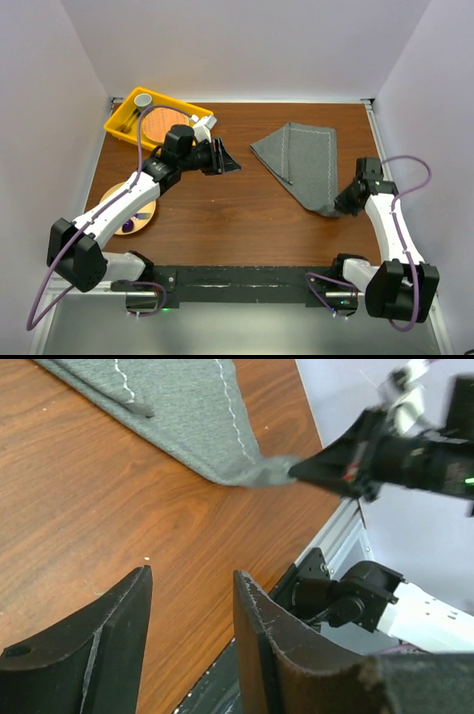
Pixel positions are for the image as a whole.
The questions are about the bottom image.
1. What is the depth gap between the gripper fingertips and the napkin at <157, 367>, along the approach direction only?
Around 33 cm
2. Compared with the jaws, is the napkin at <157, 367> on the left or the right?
Left
